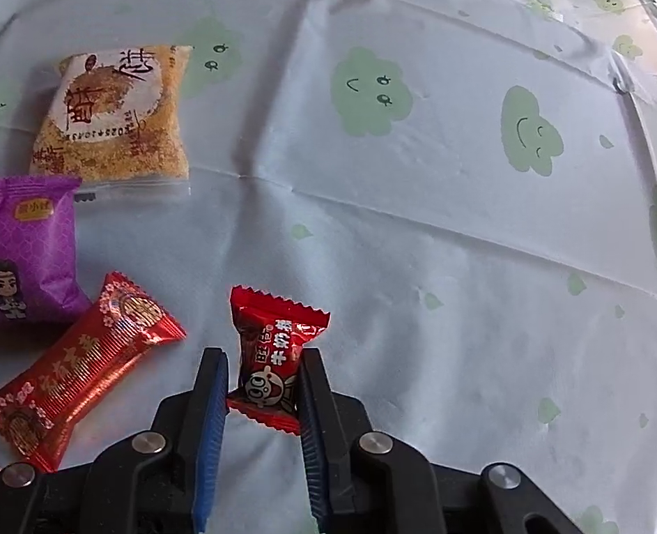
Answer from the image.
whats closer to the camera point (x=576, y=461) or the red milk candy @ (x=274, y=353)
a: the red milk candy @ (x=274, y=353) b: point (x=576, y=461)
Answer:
a
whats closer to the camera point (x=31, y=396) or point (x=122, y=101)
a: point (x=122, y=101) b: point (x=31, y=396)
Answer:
b
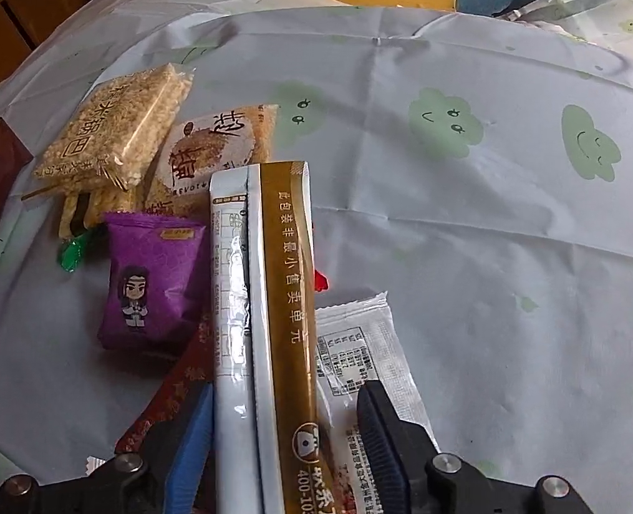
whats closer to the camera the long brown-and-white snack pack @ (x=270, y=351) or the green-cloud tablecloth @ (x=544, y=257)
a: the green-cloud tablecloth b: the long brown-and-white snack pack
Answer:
b
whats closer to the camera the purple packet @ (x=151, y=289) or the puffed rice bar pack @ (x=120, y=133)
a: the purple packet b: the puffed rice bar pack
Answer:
a
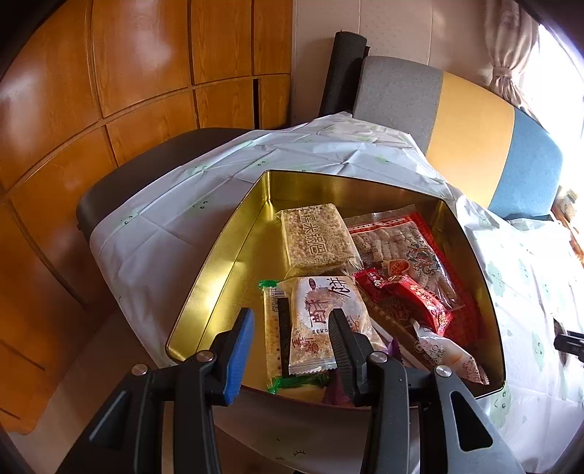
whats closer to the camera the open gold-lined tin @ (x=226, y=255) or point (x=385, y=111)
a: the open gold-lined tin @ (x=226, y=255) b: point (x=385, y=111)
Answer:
a
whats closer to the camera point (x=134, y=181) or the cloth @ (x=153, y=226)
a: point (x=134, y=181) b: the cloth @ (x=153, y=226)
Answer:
b
